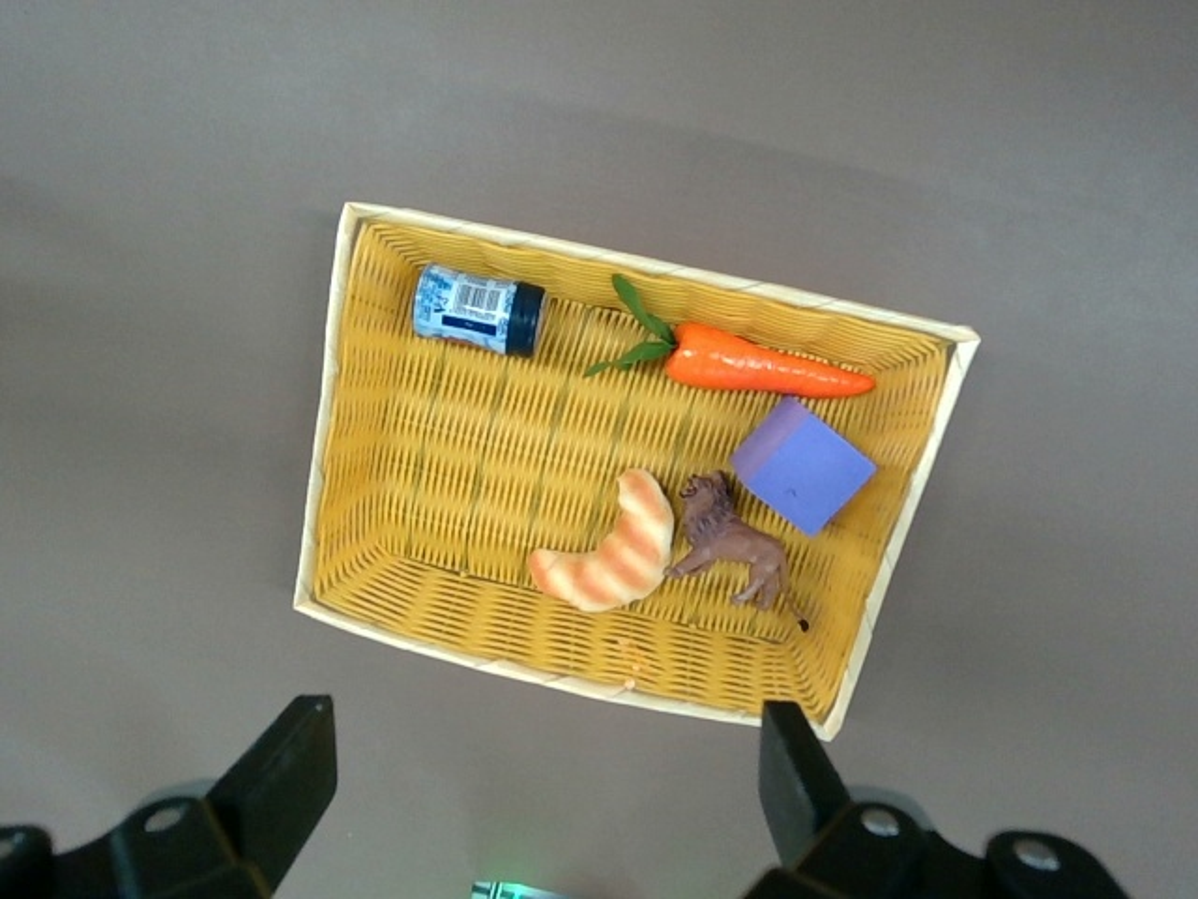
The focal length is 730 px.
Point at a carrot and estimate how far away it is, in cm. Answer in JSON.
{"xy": [708, 356], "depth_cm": 46.4}
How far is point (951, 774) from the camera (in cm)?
57.6
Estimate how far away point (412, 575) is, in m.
0.54
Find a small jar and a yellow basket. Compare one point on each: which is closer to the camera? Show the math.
Small jar: at (489, 313), depth ≈ 44.8 cm
Yellow basket: at (463, 457), depth ≈ 52.8 cm
Comparison: 44.8 < 52.8
Answer: small jar
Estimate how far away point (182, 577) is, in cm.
56.6
